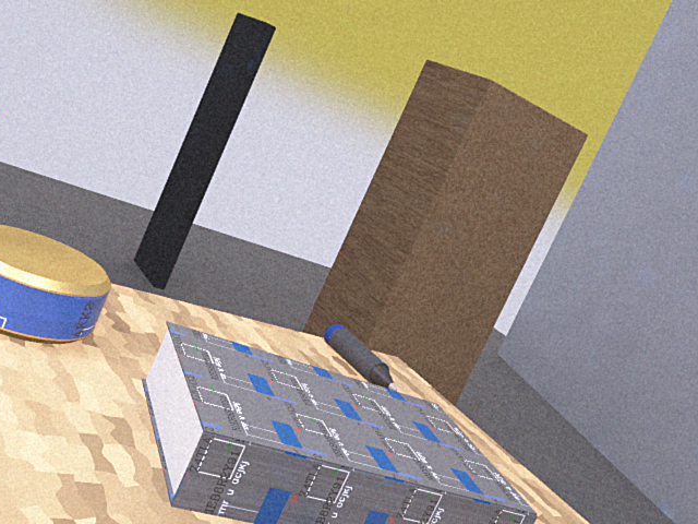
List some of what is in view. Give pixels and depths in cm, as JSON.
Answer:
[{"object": "book", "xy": [310, 443], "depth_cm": 38.0}, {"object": "marker", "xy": [359, 356], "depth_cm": 64.1}, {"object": "can", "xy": [21, 284], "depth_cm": 43.1}]

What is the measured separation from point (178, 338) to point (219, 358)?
0.077ft

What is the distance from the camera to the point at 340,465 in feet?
1.223

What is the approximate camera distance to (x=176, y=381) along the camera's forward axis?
16.16 inches

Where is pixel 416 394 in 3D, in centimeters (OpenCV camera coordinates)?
(5.2, 10.3, 66.0)

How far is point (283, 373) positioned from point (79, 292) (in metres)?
0.114

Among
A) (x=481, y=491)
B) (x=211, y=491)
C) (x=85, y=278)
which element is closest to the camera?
(x=211, y=491)

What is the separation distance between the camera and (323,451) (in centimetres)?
37.8

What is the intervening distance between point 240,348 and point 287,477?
11.4cm

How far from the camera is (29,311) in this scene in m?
0.436

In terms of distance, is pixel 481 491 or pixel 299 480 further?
pixel 481 491

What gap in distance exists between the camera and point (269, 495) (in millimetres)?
365

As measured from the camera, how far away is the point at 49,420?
376 mm

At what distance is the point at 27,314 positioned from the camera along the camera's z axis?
17.19 inches

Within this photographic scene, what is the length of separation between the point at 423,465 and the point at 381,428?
34 mm

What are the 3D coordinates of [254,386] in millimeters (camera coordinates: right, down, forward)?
(-46, 61, 418)

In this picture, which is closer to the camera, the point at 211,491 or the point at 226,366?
the point at 211,491

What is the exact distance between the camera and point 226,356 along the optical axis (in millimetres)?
442
